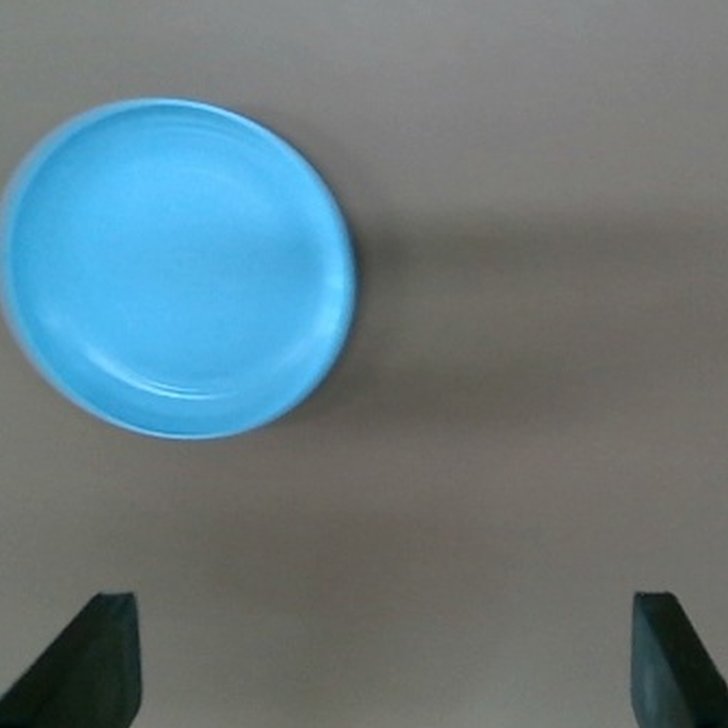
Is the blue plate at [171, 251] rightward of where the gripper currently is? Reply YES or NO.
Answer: NO.
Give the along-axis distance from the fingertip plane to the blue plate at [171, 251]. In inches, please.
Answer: Approximately 12.9 in.
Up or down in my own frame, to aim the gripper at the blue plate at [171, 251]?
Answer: Up.
